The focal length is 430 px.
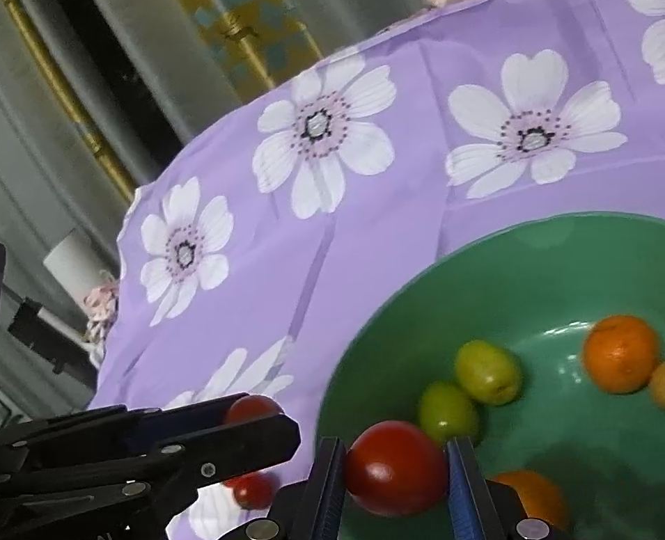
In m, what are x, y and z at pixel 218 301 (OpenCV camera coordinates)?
(-0.171, 0.043, 0.624)

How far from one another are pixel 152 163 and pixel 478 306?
1.173 meters

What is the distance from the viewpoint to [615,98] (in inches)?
17.24

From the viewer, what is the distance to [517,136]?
0.509 m

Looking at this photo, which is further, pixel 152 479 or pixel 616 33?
pixel 616 33

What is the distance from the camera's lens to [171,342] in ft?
2.013

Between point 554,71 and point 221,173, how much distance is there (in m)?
0.527

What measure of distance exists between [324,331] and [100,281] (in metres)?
1.139

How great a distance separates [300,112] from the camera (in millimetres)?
628

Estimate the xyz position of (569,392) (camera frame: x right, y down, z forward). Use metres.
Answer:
(0.130, 0.065, 0.204)

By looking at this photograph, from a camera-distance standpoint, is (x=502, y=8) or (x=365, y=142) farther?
(x=365, y=142)

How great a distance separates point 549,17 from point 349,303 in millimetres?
441

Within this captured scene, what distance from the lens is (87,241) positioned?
1.272 metres

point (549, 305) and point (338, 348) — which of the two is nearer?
point (549, 305)

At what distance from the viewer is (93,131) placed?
111.4 cm

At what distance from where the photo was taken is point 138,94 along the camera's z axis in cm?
107.9

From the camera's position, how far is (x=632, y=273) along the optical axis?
0.188 m

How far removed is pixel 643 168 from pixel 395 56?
36.7cm

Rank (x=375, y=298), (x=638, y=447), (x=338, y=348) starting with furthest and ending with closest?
1. (x=375, y=298)
2. (x=338, y=348)
3. (x=638, y=447)

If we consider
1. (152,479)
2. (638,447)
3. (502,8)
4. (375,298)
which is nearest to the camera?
(152,479)

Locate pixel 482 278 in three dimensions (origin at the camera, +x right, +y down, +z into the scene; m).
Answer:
(0.088, 0.003, 0.242)

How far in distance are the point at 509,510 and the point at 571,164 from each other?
1.397ft

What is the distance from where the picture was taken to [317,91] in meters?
0.620
